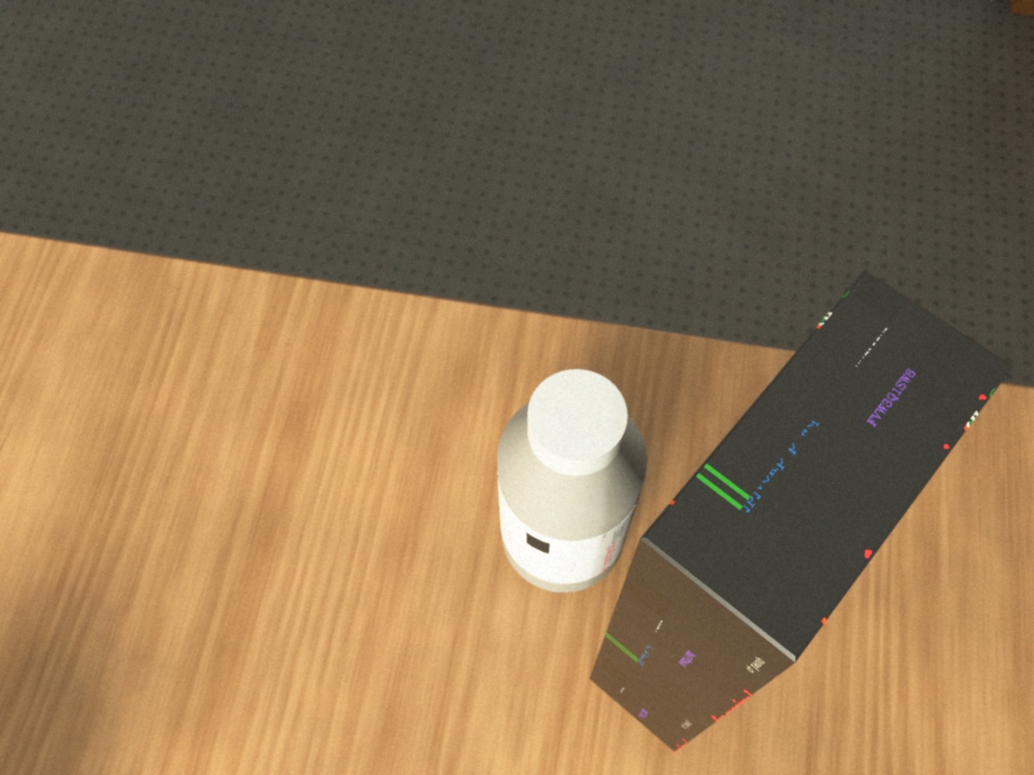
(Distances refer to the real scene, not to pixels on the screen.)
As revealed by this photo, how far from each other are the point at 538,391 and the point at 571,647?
13.4 cm

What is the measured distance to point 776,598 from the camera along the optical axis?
224 millimetres

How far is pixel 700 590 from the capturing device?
227 mm

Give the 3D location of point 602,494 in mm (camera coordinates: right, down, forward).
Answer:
(27, 34, 332)

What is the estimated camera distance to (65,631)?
1.348ft

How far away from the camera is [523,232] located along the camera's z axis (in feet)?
4.914

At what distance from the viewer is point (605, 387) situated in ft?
1.050

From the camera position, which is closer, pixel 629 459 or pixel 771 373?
pixel 629 459

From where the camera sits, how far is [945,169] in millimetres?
1541

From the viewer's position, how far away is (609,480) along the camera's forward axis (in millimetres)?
330

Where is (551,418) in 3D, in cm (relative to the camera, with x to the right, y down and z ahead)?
(1.1, 0.9, 31.6)

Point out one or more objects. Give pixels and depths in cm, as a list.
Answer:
- bottle (569, 481): 32.6 cm

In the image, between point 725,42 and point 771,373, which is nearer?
point 771,373

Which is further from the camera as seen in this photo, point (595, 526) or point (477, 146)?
point (477, 146)

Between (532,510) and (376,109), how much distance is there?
4.432ft

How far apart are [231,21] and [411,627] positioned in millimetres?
1483

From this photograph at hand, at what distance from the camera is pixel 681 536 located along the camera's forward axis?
0.753 feet

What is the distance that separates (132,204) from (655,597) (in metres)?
1.431
